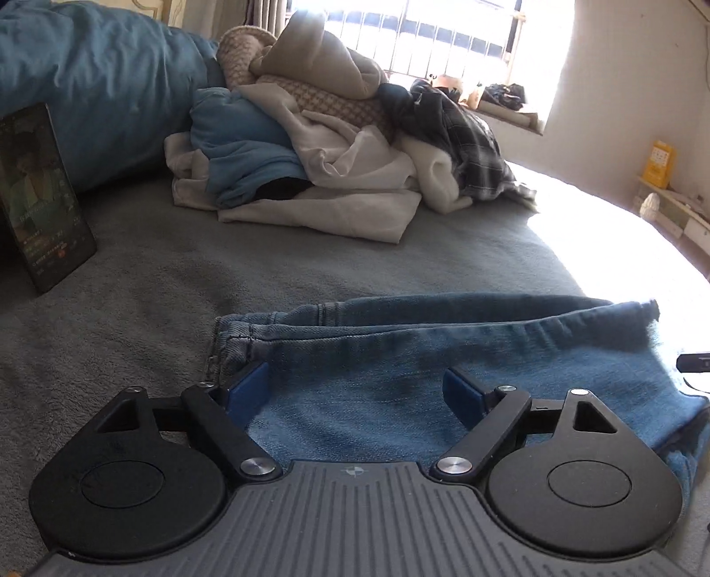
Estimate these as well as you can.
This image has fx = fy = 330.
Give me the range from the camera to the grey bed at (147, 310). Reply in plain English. The distance between the lens and the grey bed at (147, 310) is 7.6 inches.
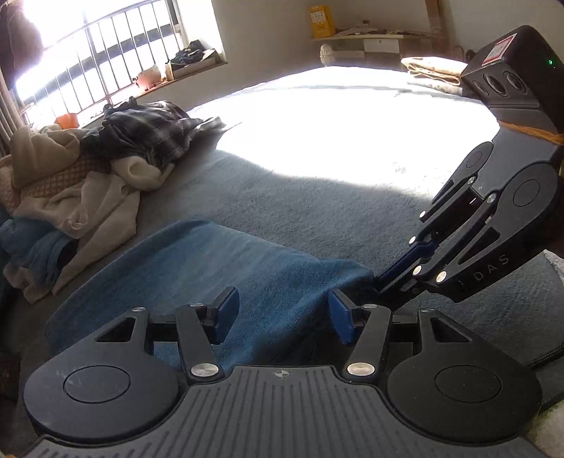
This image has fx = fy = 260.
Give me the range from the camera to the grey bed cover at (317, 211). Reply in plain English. The distance between the lens and the grey bed cover at (317, 211) is 12.2 inches.
